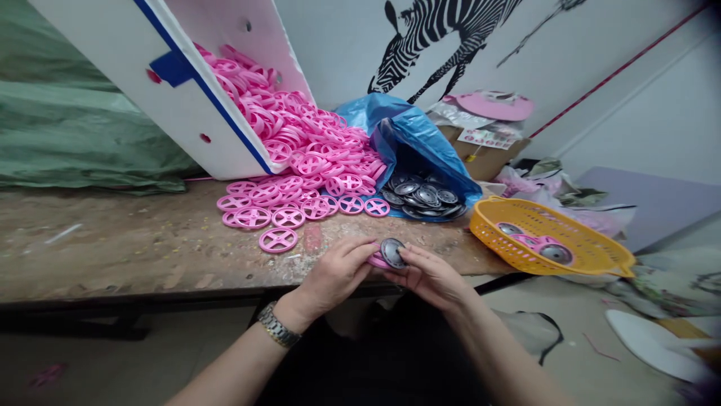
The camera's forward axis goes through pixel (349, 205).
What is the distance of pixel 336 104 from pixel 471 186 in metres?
1.036

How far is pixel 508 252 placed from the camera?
1.111 ft

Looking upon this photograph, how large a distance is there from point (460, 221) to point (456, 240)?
9.1cm

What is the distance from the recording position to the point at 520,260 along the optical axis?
324 mm

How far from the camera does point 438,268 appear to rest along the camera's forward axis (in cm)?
23.7

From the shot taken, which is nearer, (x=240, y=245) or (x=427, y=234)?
(x=240, y=245)

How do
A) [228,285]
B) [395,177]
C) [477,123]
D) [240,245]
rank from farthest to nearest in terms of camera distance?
[477,123] → [395,177] → [240,245] → [228,285]

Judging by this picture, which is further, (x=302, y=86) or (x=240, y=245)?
(x=302, y=86)

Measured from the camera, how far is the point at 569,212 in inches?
35.61

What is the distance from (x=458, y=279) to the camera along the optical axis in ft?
0.753

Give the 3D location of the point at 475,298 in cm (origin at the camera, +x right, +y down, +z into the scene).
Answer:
(15.2, 14.9, 21.7)

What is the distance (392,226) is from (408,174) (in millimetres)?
250

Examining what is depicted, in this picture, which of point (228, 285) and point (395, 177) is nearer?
point (228, 285)

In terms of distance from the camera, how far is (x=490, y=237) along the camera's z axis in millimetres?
365

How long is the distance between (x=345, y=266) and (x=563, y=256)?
0.465 m

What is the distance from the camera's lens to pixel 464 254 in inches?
14.70

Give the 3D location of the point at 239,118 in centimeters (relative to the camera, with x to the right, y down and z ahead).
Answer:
(-20.2, -21.1, 32.7)

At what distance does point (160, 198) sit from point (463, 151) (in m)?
1.252

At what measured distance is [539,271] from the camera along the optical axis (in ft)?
1.019

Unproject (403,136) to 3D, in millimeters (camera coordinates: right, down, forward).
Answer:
(126, -216, 422)

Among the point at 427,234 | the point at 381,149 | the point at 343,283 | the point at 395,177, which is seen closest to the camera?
the point at 343,283

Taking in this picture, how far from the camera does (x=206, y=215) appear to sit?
372mm

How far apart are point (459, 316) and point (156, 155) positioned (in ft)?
2.400
